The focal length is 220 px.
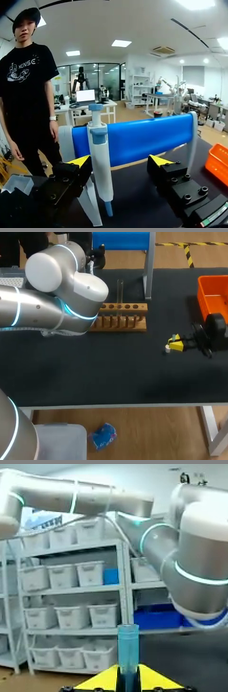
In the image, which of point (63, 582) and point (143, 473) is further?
point (143, 473)

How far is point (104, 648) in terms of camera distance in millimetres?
2124

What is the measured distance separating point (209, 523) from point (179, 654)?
44.0 centimetres

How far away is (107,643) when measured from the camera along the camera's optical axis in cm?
224.7

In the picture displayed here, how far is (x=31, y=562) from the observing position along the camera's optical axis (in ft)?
8.81

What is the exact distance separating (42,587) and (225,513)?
210.1cm

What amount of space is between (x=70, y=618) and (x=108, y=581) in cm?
52.3

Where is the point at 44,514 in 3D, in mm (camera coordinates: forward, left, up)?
(2811, 948, 858)

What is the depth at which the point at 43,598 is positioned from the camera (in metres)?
2.75

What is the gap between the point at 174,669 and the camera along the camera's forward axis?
492 mm

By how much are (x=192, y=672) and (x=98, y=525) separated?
1899mm

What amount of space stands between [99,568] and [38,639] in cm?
123.8

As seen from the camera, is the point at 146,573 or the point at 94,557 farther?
the point at 94,557

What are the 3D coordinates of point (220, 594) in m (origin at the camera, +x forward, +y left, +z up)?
(0.314, -0.164, -0.024)

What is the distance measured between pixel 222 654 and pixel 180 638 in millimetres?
237

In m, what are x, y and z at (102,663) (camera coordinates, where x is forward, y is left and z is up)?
(2.012, 0.124, -0.816)

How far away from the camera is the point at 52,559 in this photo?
8.873 ft

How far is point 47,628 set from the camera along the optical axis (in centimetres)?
220.0

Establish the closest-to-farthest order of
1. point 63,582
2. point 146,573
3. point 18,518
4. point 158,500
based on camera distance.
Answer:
point 18,518 < point 146,573 < point 63,582 < point 158,500

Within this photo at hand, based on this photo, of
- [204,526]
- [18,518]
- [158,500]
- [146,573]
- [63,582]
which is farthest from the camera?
[158,500]

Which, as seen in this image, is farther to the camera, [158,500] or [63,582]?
[158,500]

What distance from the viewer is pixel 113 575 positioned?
2.09 m

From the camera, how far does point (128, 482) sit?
2556 mm
